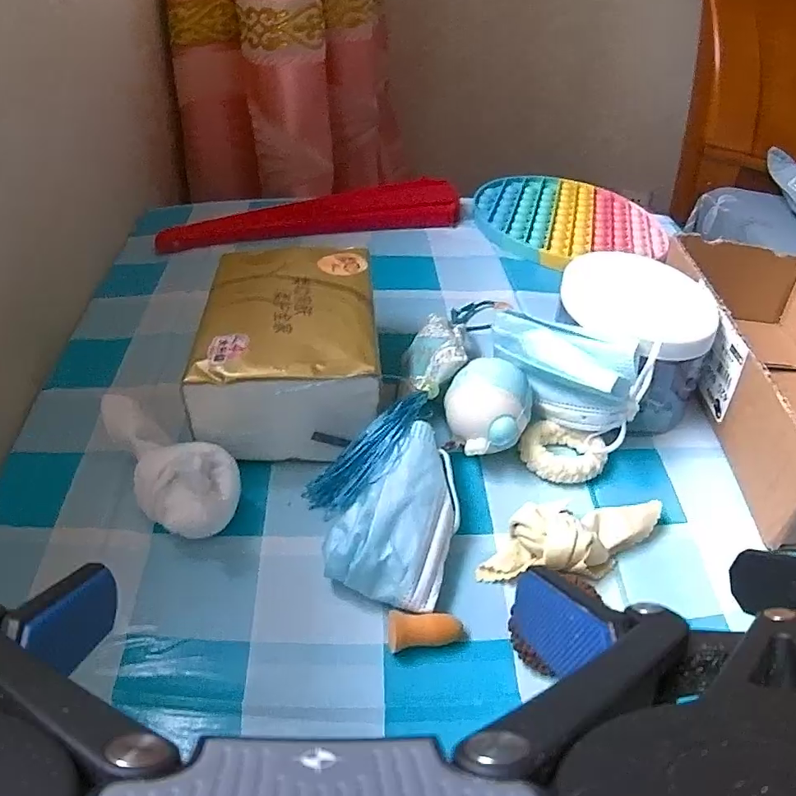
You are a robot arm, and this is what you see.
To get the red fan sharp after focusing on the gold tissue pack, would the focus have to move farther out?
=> yes
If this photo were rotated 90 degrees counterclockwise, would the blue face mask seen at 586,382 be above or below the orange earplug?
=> above
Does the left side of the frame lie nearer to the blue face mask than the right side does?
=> no
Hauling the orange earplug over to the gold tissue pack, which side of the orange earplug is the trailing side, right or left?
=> right
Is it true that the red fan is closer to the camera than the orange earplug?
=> no
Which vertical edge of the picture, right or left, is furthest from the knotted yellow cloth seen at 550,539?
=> left
